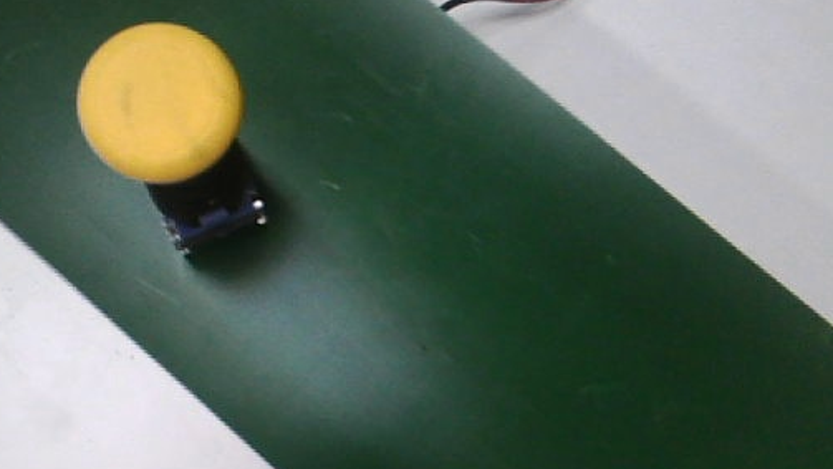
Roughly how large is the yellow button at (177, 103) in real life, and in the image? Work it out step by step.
Real size ~ 3.6 cm
Endpoints: (78, 103), (242, 103)
Size in the image = 242 - 78 = 164 px
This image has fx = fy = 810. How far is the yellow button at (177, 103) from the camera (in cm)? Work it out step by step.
Distance from the camera = focal length * real size / size in the image = 810 * 3.6 / 164 = 17.8 cm
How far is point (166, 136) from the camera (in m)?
0.18
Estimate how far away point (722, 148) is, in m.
0.33
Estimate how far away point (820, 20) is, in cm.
34.1
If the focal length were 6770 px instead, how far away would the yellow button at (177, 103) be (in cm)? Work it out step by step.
Distance from the camera = focal length * real size / size in the image = 6770 * 3.6 / 164 = 148.6 cm
